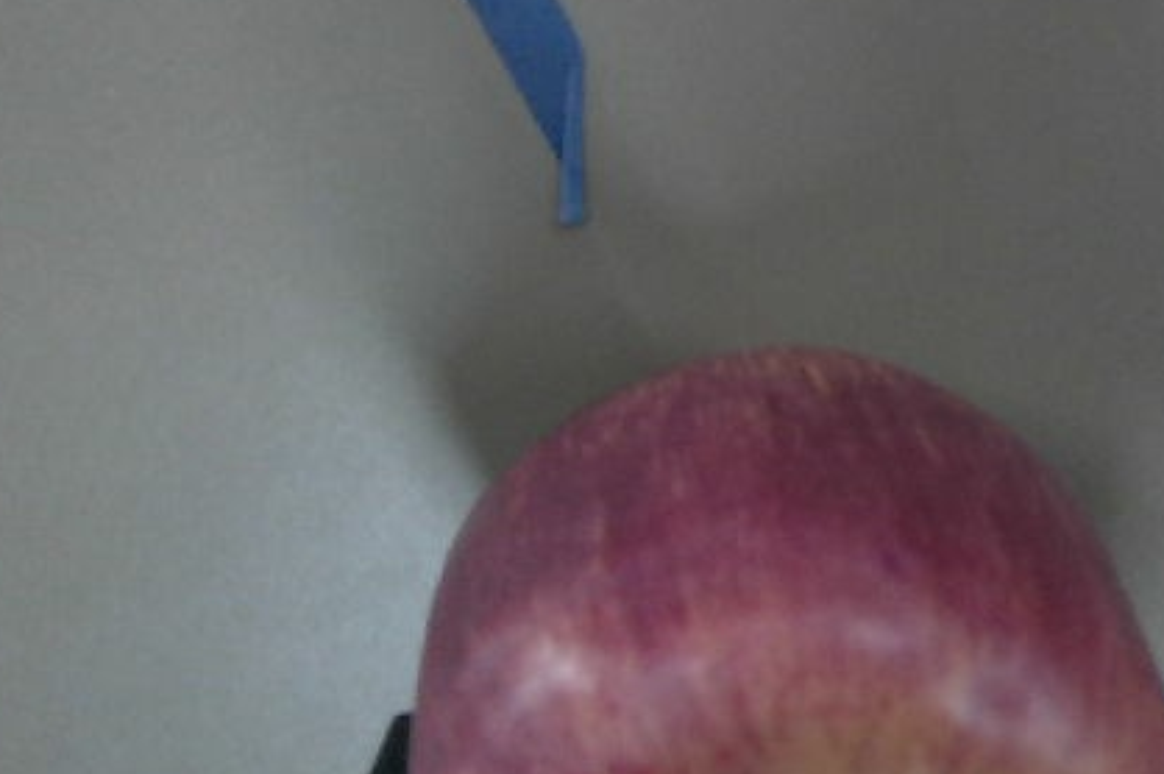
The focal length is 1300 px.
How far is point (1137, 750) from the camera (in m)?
0.109
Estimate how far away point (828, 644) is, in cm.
10.6
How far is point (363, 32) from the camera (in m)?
0.163
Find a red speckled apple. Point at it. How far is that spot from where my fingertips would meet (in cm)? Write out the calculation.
Where the fingertips would meet: pixel (772, 758), depth ~ 16.0 cm
Red speckled apple: pixel (792, 683), depth ~ 10.6 cm
Forward = object depth - fingertip depth = 10.6 - 16.0 = -5.4 cm
Right of the fingertips ~ -0.2 cm
Down from the fingertips ~ -2.6 cm
Straight-line distance = sqrt(forward**2 + right**2 + down**2) = sqrt((-5.4)**2 + (-0.2)**2 + (-2.6)**2) = 6.0 cm
